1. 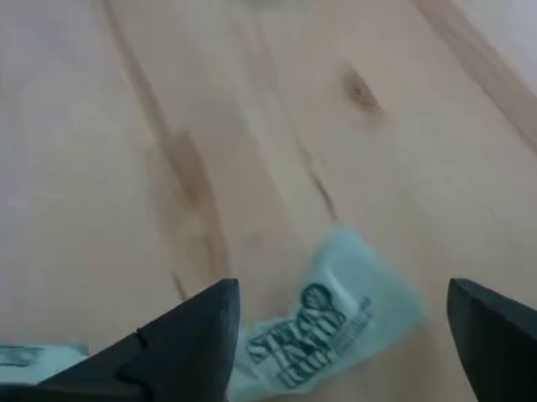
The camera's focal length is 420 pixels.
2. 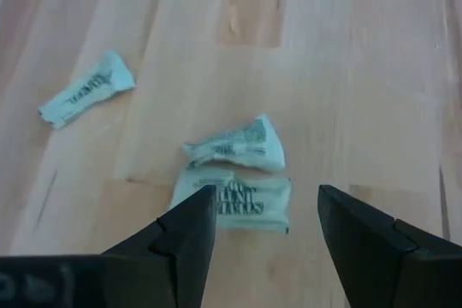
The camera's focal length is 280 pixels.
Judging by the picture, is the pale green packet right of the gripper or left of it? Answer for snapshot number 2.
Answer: left
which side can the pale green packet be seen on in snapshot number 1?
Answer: right
